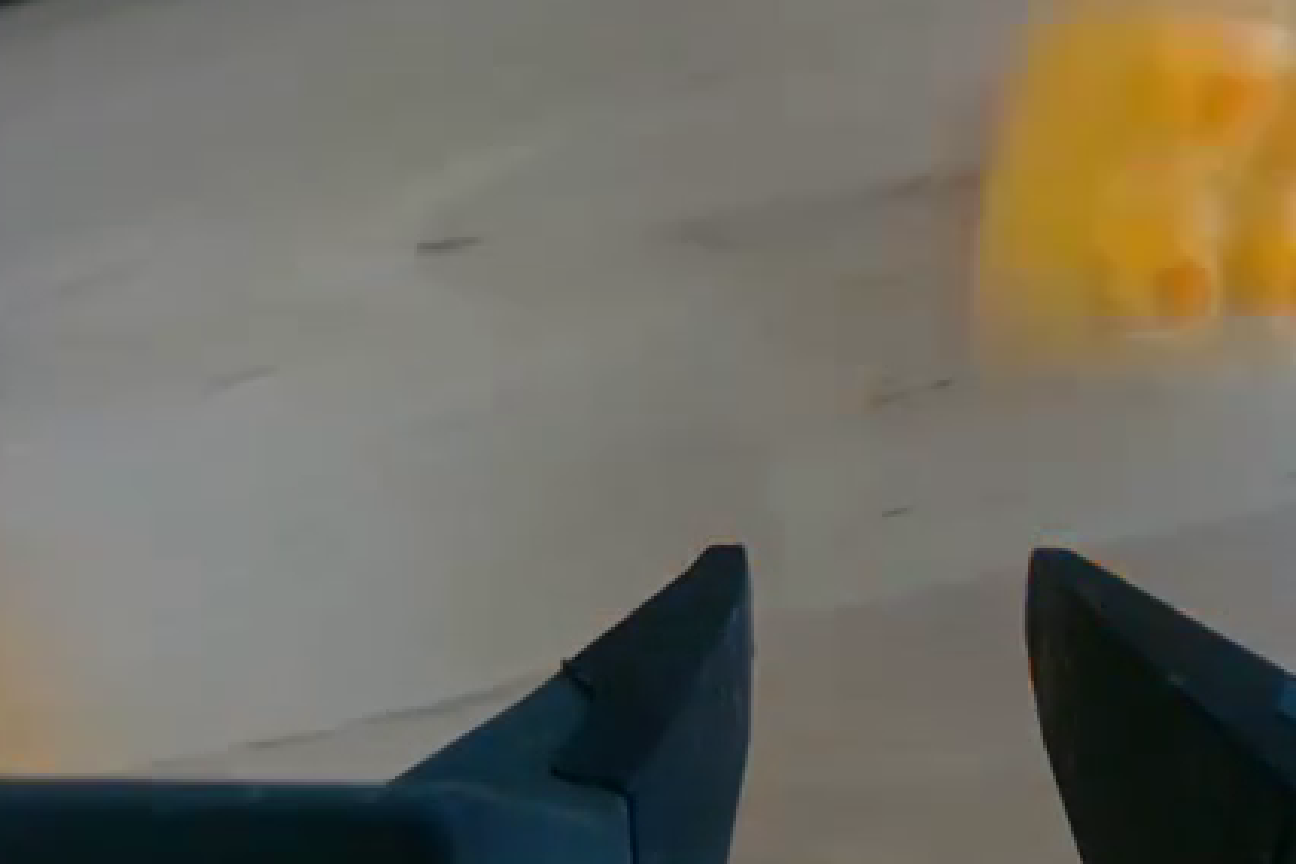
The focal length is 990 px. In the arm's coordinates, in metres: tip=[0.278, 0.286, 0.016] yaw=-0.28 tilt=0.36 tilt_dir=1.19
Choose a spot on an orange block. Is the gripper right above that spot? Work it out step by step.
Orange block: at (1212, 168)
Spot straight below the gripper: (871, 589)
Gap right in the picture ≈ 0.041 m
Gap up in the picture ≈ 0.050 m
Picture right, in the arm's axes = (cos(yaw), sin(yaw)) = (cos(-0.28), sin(-0.28)) = (0.961, -0.276)
Picture up, in the arm's axes = (-sin(yaw), cos(yaw)) = (0.276, 0.961)
Move = gap right × picture right + gap up × picture up = 0.041 × (0.961, -0.276) + 0.050 × (0.276, 0.961) = (0.053, 0.037) m
Target = tip + move = (0.278, 0.286) + (0.053, 0.037) = (0.331, 0.323) m
Length of the move = √(0.053² + 0.037²) = 0.065 m
Lined up (within 0.02 m)? 0.065 ≥ 0.02, so no
